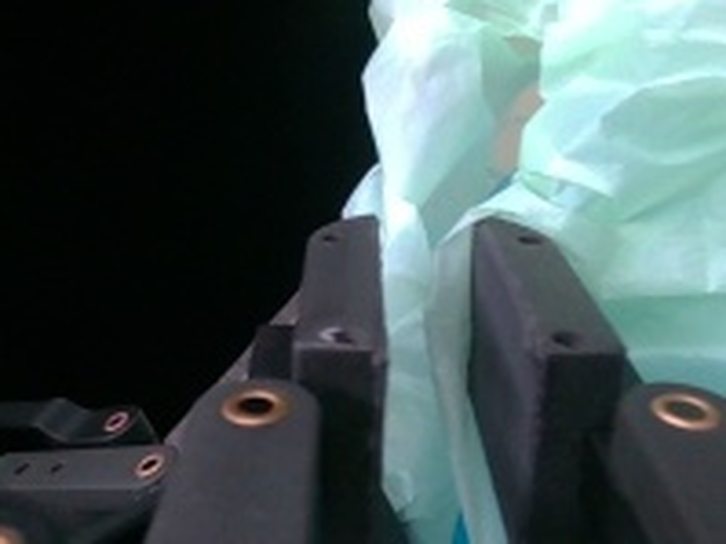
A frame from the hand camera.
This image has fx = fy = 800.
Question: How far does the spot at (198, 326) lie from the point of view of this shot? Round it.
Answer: ~110 cm

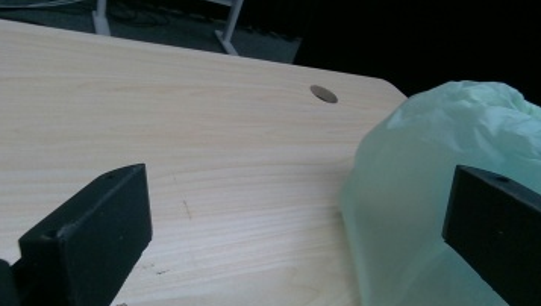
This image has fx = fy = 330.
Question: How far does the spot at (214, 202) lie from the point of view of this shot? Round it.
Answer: ~28 cm

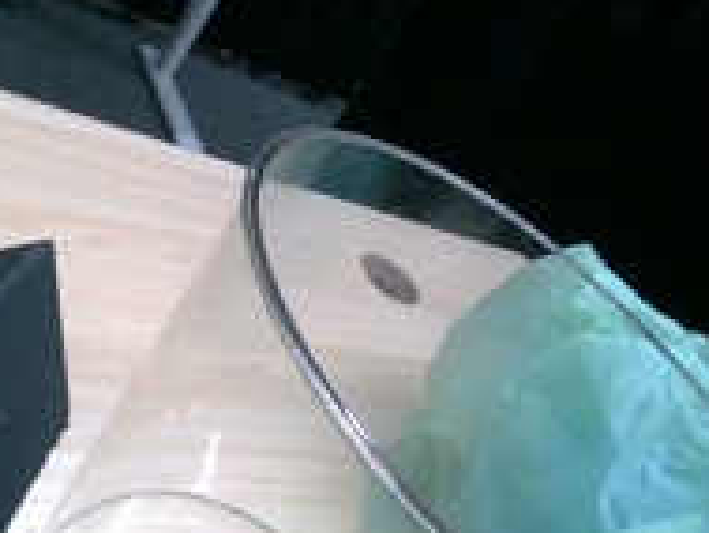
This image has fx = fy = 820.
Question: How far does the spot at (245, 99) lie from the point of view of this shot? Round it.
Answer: ~272 cm

